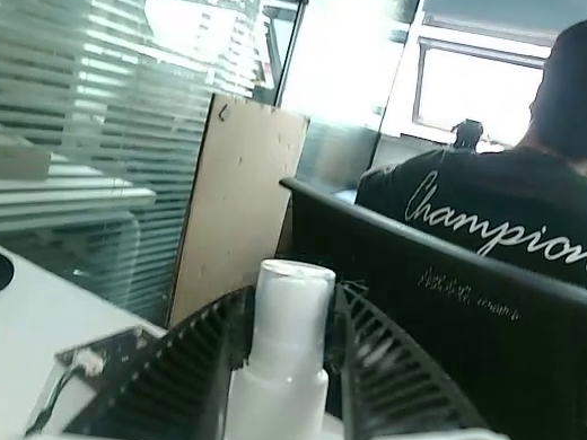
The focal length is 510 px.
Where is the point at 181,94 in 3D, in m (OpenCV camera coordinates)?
(-0.280, -0.314, 1.270)

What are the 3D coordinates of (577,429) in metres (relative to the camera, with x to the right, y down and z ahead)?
(0.286, 0.211, 0.521)

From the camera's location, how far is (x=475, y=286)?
19.82 inches

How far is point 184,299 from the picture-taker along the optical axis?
1245 mm

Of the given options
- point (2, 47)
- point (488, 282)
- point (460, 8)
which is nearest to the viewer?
point (488, 282)

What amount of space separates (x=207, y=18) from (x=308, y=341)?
1.272 m

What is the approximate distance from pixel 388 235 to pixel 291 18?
3.909ft

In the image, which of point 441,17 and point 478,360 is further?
point 441,17

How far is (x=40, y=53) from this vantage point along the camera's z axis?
96.0cm

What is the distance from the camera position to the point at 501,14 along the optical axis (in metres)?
2.005

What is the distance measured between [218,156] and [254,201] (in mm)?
204

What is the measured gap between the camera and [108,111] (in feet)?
3.666

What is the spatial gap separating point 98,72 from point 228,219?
1.462 feet

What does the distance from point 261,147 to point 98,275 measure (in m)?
0.504

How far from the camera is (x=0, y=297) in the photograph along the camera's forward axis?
60.2 cm

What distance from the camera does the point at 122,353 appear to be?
0.187m

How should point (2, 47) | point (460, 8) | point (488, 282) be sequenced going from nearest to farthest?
point (488, 282) → point (2, 47) → point (460, 8)

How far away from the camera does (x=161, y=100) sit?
1.226 m

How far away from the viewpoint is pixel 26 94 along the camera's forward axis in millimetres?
959

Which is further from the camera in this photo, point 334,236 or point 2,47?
point 2,47

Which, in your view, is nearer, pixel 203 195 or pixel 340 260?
pixel 340 260

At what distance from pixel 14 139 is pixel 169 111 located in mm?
382

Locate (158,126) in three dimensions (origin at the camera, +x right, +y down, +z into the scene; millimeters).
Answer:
(-326, -225, 1231)
